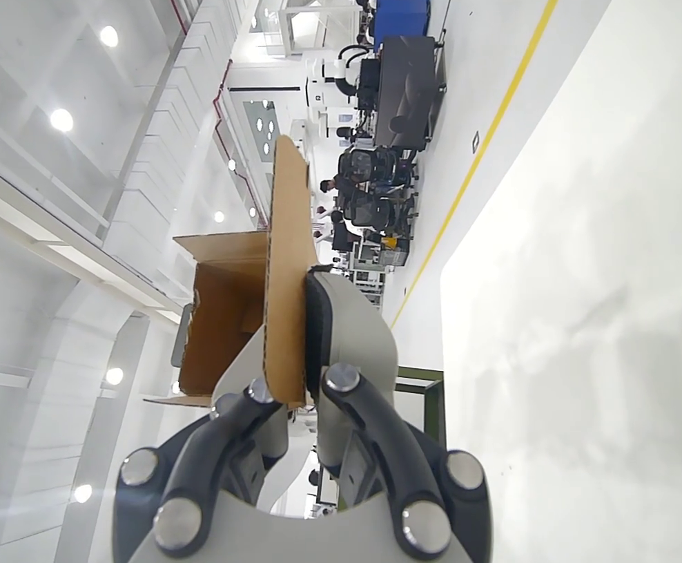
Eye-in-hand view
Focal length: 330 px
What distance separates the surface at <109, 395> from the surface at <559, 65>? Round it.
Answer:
Around 17 feet.
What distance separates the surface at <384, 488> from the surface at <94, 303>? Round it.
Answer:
Around 15 feet.
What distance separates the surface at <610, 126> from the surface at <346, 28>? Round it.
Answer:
Around 21 feet.
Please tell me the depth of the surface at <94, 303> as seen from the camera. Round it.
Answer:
12 feet or so.
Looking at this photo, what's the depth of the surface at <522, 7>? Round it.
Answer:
Its depth is about 6 feet.
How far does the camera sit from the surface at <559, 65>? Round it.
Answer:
I'd say 5 feet.
